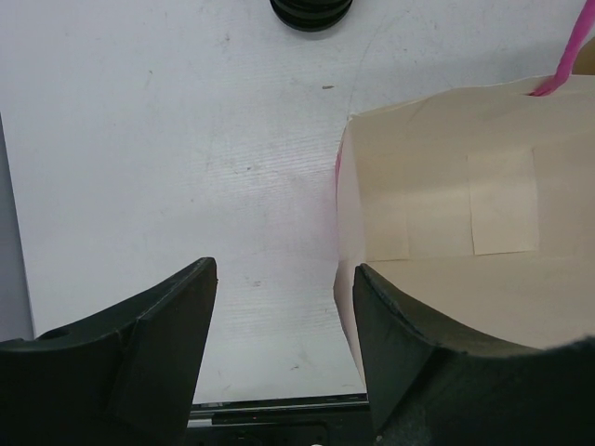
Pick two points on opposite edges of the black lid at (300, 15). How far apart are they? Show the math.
True size ~ 6.8 cm
Opposite edges: (277, 15), (344, 15)
Apparent size = 344 - 277 = 67 px
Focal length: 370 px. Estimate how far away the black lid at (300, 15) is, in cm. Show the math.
Depth = focal length * true size / apparent size = 370 * 6.8 / 67 = 37.6 cm
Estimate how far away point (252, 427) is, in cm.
42.7
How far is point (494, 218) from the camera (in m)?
0.39
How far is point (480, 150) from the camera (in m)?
0.39
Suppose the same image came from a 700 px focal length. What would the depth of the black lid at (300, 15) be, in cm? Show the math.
Depth = focal length * true size / apparent size = 700 * 6.8 / 67 = 71.0 cm
